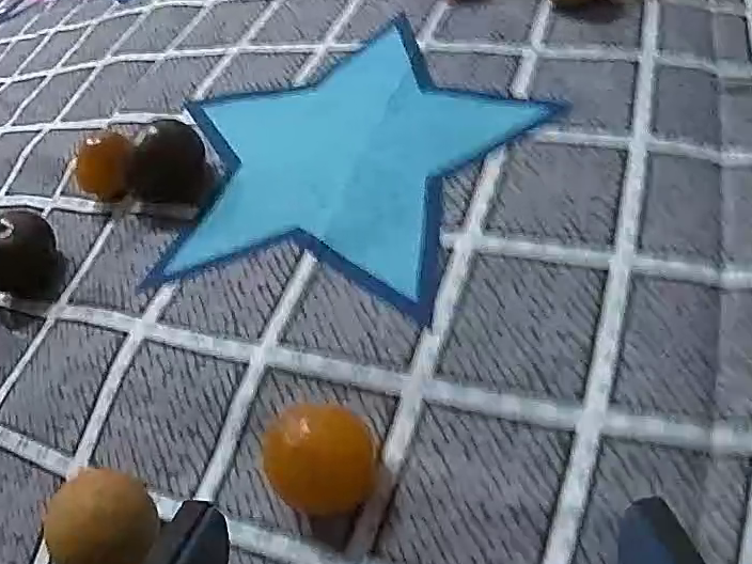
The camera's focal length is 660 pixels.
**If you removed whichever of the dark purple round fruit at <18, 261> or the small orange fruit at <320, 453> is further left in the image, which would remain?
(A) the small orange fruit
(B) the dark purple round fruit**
(A)

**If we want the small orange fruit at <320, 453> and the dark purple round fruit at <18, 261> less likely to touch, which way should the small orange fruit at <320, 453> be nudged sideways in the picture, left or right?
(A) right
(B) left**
(A)

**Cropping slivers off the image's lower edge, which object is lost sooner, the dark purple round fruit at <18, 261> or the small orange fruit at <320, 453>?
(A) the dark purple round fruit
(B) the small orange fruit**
(B)

